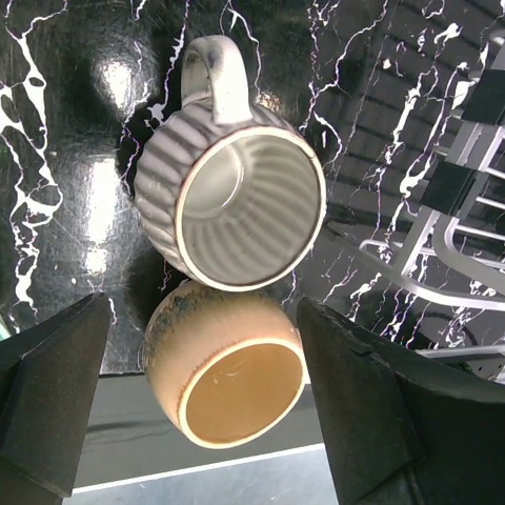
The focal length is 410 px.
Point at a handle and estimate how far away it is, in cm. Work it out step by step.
Pixel: (213, 68)
Edges: (207, 36), (219, 125)
Size in the image = sqrt((219 - 207)**2 + (125 - 36)**2) = 90 px
Actual size ~ 3.8 cm
Depth = focal length * actual size / size in the image = 410 * 3.8 / 90 = 17.3 cm
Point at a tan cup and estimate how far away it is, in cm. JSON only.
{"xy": [224, 351], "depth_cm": 22.4}
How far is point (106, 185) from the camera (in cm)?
24.9
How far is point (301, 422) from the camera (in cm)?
43.0
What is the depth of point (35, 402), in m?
0.088
